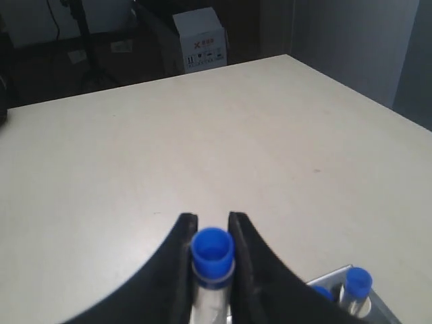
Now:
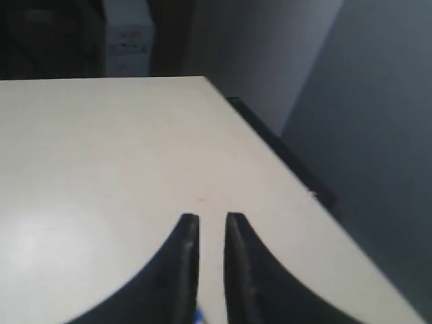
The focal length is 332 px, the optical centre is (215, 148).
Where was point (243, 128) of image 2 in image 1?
[344, 92]
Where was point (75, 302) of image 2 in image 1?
hidden
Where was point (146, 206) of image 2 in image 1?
[249, 182]
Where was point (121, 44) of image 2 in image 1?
[196, 54]
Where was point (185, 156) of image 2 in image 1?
[283, 128]
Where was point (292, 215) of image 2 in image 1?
out of view
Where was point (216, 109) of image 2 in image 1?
[307, 79]
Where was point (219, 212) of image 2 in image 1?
[337, 181]
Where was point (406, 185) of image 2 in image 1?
out of view
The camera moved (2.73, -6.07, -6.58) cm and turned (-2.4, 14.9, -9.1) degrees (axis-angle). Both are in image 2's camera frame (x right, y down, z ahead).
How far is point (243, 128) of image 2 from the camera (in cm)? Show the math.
In image 1: (344, 92)
Lens distortion: small
With the camera's turn undone = (344, 92) rotated by (2.4, -14.9, 9.1) degrees = (260, 95)
Shift in y = 95 - 128 = -33 px
Pixels from centre = 95 - 148 = -53 px
Depth = (focal length * move down - pixels from centre * move ahead) / shift = (332 * (-6.07) - (-53) * (-6.58)) / (-33) = (-2015.24 - 348.74) / (-33) = -2363.98 / (-33) = 71.6 cm
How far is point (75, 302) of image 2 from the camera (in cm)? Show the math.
In image 1: hidden, so can't triangulate
Estimated depth ≈ 35.6 cm
